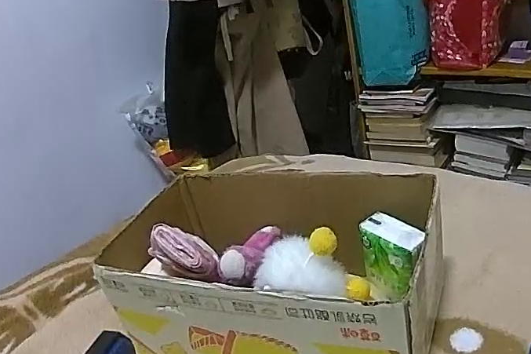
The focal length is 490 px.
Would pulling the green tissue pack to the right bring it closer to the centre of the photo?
No.
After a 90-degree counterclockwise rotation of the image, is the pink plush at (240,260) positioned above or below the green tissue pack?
Below.
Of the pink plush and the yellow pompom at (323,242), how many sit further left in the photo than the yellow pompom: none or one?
One.
